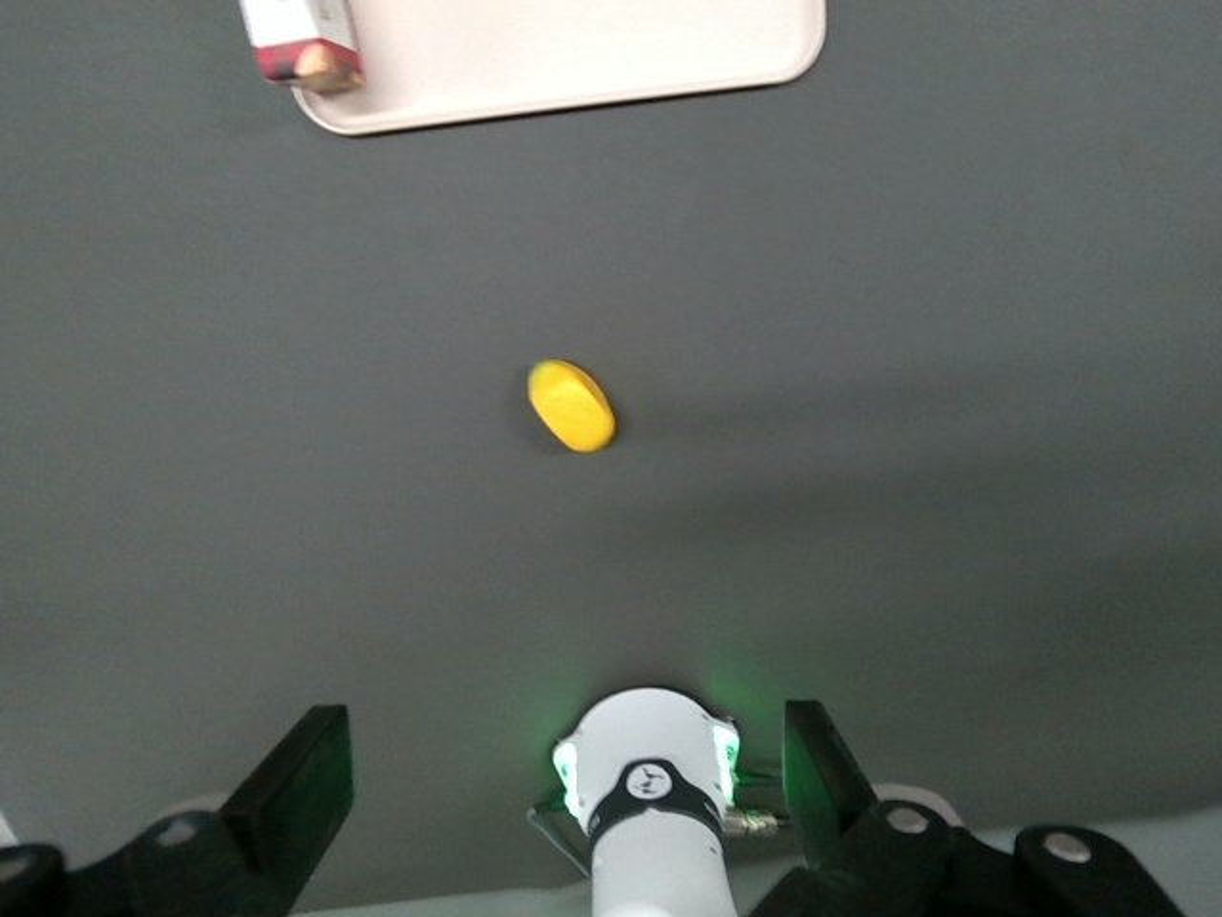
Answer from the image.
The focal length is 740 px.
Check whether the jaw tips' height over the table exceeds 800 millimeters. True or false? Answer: false
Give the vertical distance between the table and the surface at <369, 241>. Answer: 0 millimeters
